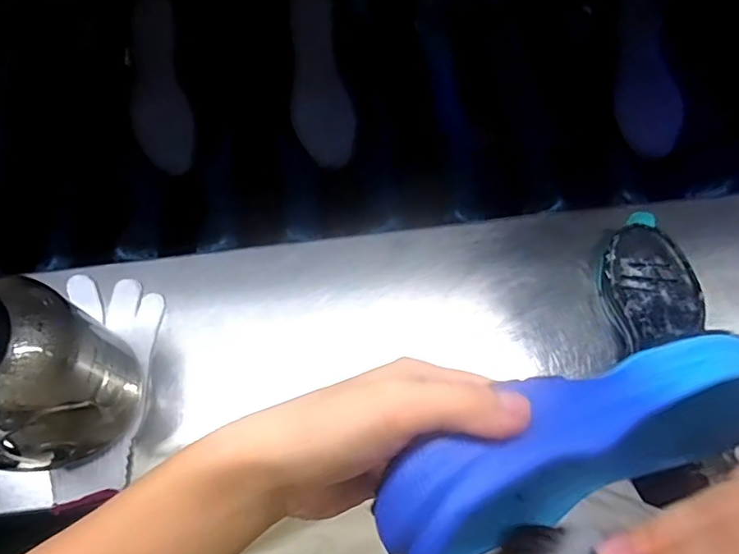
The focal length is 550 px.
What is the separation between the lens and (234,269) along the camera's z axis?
21.90 inches

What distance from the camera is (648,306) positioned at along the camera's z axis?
52.9 cm

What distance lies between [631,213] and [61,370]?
1.758ft

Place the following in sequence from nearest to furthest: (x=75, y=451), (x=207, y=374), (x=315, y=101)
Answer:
(x=75, y=451) → (x=207, y=374) → (x=315, y=101)

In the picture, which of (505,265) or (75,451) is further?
(505,265)

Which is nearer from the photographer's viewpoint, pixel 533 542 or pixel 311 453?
pixel 311 453

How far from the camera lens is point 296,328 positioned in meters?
0.540

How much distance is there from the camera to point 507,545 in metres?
0.246

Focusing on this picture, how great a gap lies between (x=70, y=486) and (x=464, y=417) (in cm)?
41.9

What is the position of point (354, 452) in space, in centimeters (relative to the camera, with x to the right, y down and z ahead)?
(-0.6, 6.4, 20.0)

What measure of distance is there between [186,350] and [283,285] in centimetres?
11.3

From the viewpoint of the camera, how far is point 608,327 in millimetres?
529

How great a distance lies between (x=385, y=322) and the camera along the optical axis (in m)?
0.544

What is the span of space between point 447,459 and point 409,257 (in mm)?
366

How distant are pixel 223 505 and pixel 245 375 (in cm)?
31.7

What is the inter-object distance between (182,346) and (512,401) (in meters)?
0.399

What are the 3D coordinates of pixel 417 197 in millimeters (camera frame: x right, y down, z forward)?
(55, -91, 641)

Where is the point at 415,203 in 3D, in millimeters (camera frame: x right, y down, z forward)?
(53, -84, 638)

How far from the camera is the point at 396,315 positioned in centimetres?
54.5

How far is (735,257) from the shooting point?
1.845 feet

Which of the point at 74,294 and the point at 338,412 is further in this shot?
the point at 74,294

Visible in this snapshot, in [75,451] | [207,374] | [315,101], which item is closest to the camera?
[75,451]

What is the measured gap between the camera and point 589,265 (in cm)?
55.9
